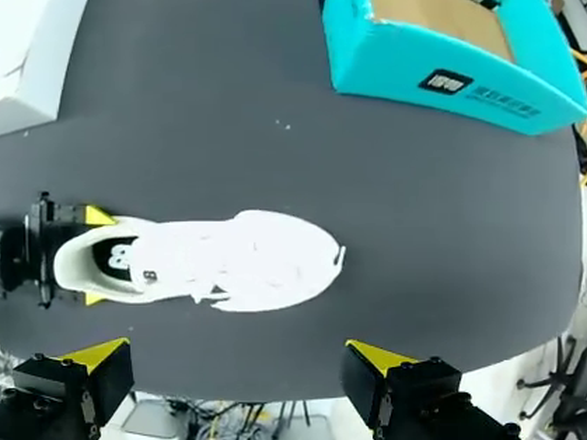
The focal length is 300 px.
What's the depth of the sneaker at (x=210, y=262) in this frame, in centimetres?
24.9
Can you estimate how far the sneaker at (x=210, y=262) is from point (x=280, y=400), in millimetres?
231
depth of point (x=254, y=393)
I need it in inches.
13.4
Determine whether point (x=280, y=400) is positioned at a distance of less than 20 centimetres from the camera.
nope
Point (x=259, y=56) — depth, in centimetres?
34.8
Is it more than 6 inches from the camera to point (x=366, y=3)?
yep
